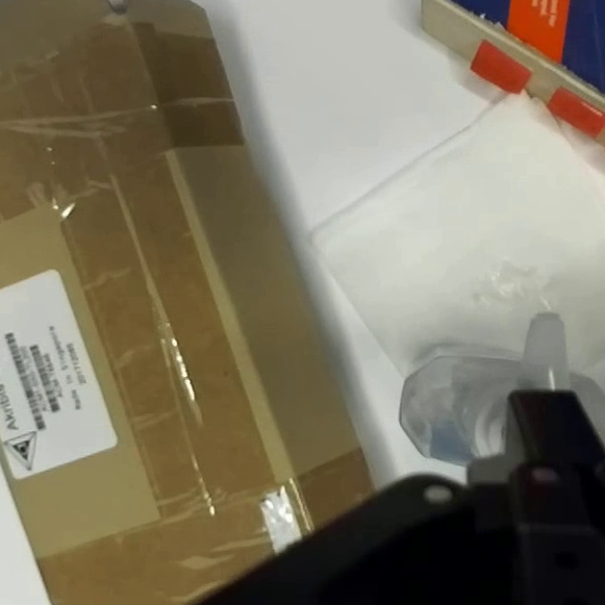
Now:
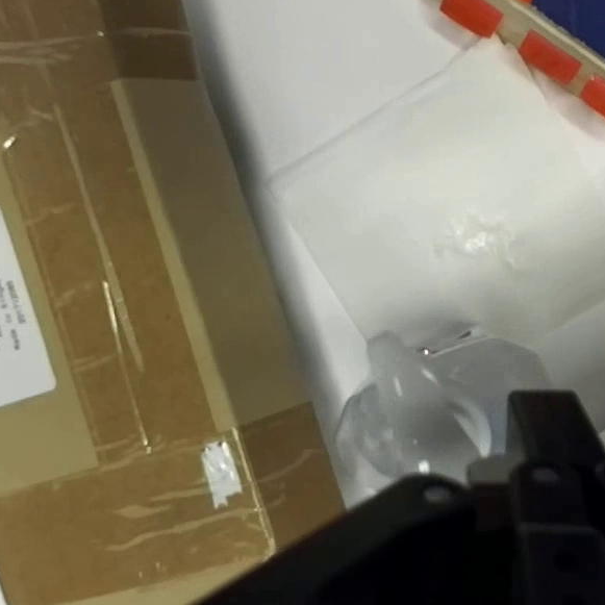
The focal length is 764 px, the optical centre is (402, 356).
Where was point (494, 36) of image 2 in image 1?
[522, 92]
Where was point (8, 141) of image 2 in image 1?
[66, 210]
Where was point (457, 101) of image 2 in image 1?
[488, 153]
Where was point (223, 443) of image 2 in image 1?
[282, 493]
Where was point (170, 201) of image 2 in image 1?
[224, 262]
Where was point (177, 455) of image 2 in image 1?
[237, 506]
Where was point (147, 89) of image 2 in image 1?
[199, 156]
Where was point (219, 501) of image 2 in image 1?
[279, 550]
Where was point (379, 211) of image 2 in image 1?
[416, 260]
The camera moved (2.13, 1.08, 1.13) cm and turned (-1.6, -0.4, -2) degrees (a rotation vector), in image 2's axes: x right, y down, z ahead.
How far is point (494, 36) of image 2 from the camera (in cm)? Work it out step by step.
Same point in image 1: (522, 92)
Lens distortion: small
Without the rotation = (522, 92) rotated by (1.6, 0.4, 2) degrees = (538, 72)
Parallax in x = 538 - 494 = 44 px
Pixels from centre = 538 - 402 = 136 px
Depth = (focal length * move right - pixels from centre * move ahead) / parallax = (764 * 2.13 - 136 * 1.13) / 44 = (1627.32 - 153.68) / 44 = 1473.64 / 44 = 33.5 cm
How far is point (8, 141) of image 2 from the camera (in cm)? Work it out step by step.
Same point in image 1: (66, 210)
Lens distortion: small
Without the rotation = (66, 210) rotated by (1.6, 0.4, 2) degrees = (76, 177)
Parallax in x = 76 - 8 = 68 px
Pixels from centre = 76 - 402 = -326 px
Depth = (focal length * move right - pixels from centre * move ahead) / parallax = (764 * 2.13 - (-326) * 1.13) / 68 = (1627.32 - (-368.38)) / 68 = 1995.7 / 68 = 29.3 cm
